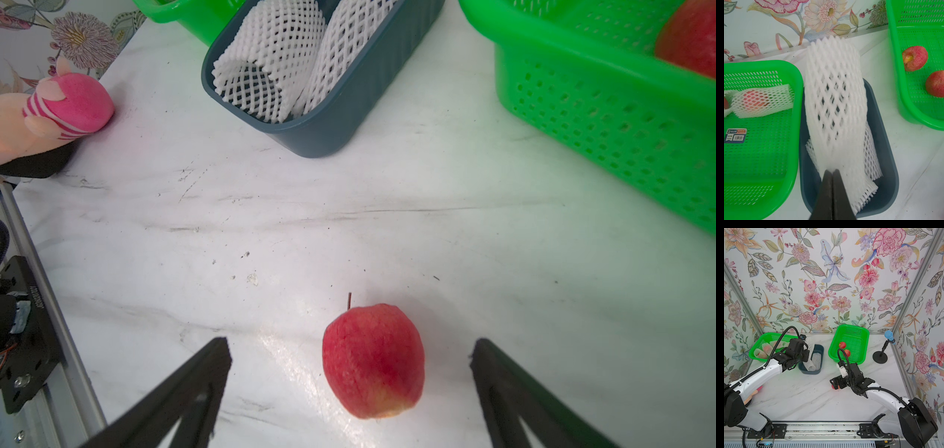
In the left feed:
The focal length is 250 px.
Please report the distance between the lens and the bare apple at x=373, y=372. 4.9 in.
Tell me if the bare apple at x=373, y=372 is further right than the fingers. Yes.
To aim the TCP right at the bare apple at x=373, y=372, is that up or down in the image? Down.
